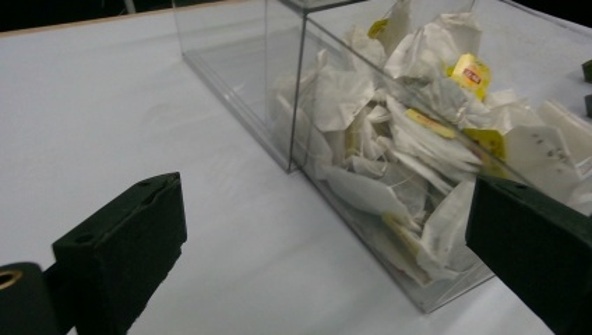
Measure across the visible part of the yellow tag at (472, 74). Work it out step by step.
Actual size ~ 2.7 cm
Edges: (457, 64), (488, 85)
Size in the image = sqrt((488 - 457)**2 + (85 - 64)**2) = 37 px
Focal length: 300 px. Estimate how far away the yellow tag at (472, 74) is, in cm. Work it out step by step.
Distance from the camera = focal length * actual size / size in the image = 300 * 2.7 / 37 = 21.9 cm
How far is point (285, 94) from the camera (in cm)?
17.3
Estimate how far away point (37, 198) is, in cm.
18.3
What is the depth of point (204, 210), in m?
0.188
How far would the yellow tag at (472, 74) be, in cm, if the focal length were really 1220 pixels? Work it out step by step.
Distance from the camera = focal length * actual size / size in the image = 1220 * 2.7 / 37 = 89.0 cm
